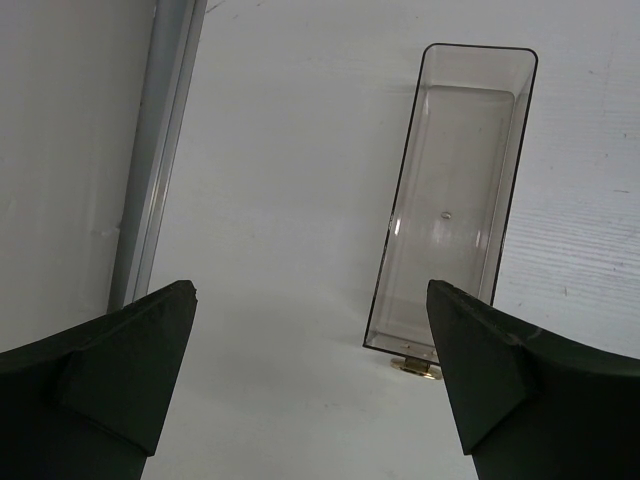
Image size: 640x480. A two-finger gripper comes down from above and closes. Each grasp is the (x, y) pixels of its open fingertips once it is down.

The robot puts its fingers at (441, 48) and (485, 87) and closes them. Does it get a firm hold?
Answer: No

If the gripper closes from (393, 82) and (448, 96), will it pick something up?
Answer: Yes

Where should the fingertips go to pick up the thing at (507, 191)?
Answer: [[414, 89], [535, 100]]

